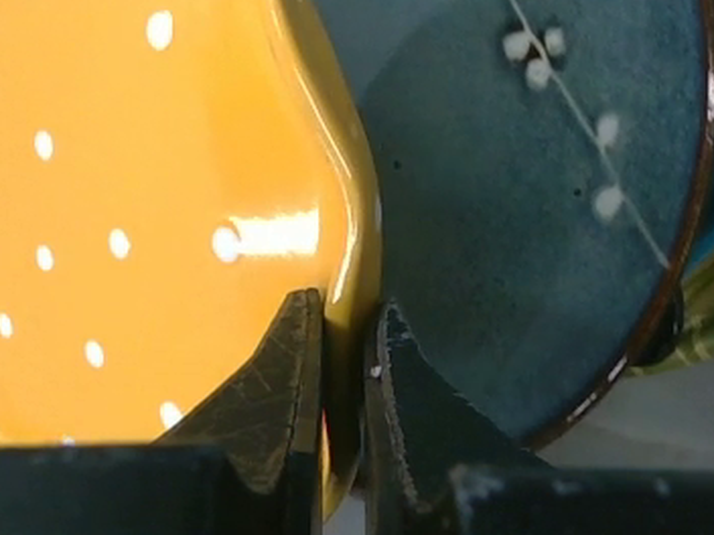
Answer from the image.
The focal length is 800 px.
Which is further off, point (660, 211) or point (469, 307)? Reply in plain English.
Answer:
Point (469, 307) sits farther back.
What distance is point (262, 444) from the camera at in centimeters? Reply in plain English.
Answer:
The camera is 8.1 centimeters from point (262, 444).
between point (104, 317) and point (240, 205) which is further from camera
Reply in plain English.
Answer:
Probably point (104, 317).
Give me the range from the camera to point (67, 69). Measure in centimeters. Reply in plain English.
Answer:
Roughly 17.9 centimeters.
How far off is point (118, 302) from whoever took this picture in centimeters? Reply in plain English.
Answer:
Approximately 18.4 centimeters.
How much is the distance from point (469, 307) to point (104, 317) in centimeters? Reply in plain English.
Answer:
Around 9.2 centimeters, point to point.
